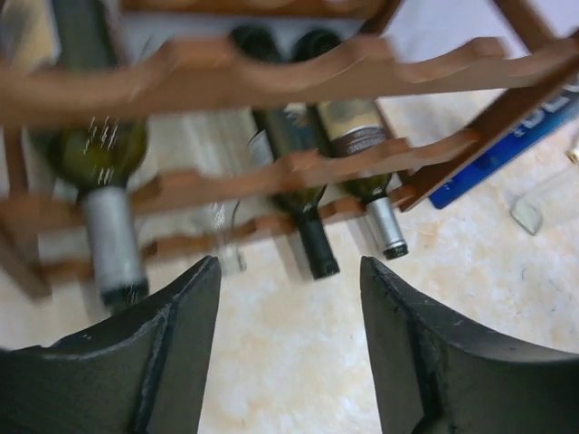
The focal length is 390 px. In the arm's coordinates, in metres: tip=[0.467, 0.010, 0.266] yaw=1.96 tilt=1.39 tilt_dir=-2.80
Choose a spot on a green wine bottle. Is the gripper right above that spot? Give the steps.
Green wine bottle: pixel (101, 173)
Spot straight below the gripper: (217, 365)
Offset right in the image: about -0.095 m
Offset up in the image: about 0.079 m
Image right, in the arm's axes = (cos(yaw), sin(yaw)) = (cos(1.96), sin(1.96)) = (-0.379, 0.925)
Image up, in the arm's axes = (-sin(yaw), cos(yaw)) = (-0.925, -0.379)
Move = offset right * image right + offset up * image up = -0.095 * (-0.379, 0.925) + 0.079 * (-0.925, -0.379) = (-0.037, -0.118) m
New position = tip + move = (0.467, 0.010) + (-0.037, -0.118) = (0.430, -0.108) m
Length of the move = sqrt((-0.037)^2 + (-0.118)^2) = 0.124 m
Lined up (within 0.02 m)? 0.124 >= 0.02, so no
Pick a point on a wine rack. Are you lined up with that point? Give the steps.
Wine rack: pixel (261, 76)
Spot straight below the gripper: (217, 365)
Offset right in the image: about -0.016 m, after correcting for the viewing angle (in raw pixels, the point is right of the landing spot)
Offset up in the image: about 0.097 m
Image right, in the arm's axes = (cos(yaw), sin(yaw)) = (cos(1.96), sin(1.96)) = (-0.379, 0.925)
Image up, in the arm's axes = (-sin(yaw), cos(yaw)) = (-0.925, -0.379)
Move = offset right * image right + offset up * image up = -0.016 * (-0.379, 0.925) + 0.097 * (-0.925, -0.379) = (-0.084, -0.052) m
New position = tip + move = (0.467, 0.010) + (-0.084, -0.052) = (0.383, -0.042) m
Length of the move = sqrt((-0.084)^2 + (-0.052)^2) = 0.099 m
Lined up (within 0.02 m)? 0.099 >= 0.02, so no
